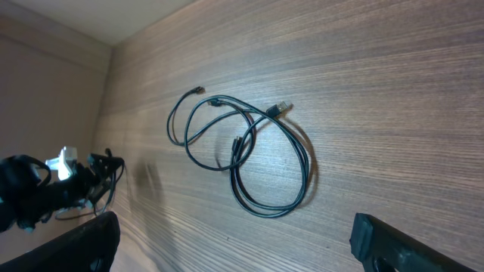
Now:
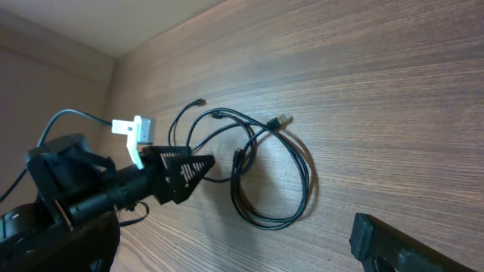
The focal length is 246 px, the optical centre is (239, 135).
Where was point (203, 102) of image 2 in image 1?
[202, 90]
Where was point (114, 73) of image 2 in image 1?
[112, 62]
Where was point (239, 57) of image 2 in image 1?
[238, 43]
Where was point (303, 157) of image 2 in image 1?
[303, 145]
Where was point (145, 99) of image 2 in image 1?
[143, 87]
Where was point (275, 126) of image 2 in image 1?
[275, 113]
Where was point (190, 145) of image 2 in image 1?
[189, 133]
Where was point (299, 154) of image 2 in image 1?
[299, 142]
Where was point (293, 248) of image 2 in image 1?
[292, 235]
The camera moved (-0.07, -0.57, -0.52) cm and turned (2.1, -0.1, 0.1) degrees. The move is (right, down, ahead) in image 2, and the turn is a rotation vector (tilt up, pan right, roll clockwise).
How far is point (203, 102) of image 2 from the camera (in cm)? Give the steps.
In image 1: (202, 90)
Lens distortion: small
With the camera's turn undone = (202, 90) rotated by (-2.1, 0.1, -0.1) degrees = (203, 99)
Parallax in y = 99 - 102 = -3 px, too small to triangulate
Depth: about 53.6 cm
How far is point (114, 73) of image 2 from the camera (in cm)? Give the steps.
In image 1: (112, 62)
Lens distortion: small
With the camera's turn undone = (112, 62) rotated by (-2.1, 0.1, -0.1) degrees = (114, 72)
Parallax in y = 72 - 73 = -1 px, too small to triangulate
Depth: about 93.7 cm
